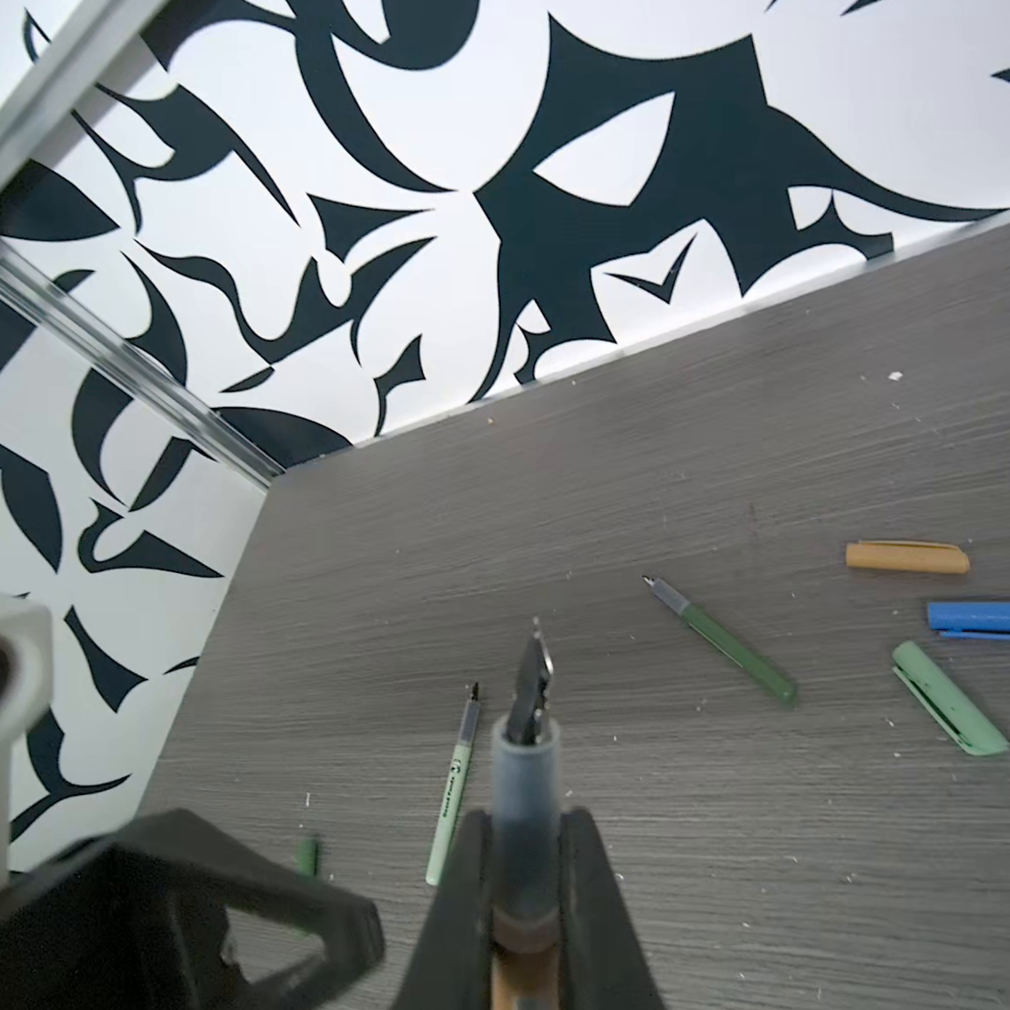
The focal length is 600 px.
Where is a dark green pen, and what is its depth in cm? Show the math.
Position in the image: (762, 672)
Opposite edges: (642, 577), (797, 699)
Size in the image = sqrt((797 - 642)**2 + (699 - 577)**2) = 197 px
Real size ~ 12.2 cm
Distance = focal length * real size / size in the image = 600 * 12.2 / 197 = 37.2 cm
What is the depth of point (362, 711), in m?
0.50
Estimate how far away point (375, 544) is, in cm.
61.8
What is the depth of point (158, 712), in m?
0.69
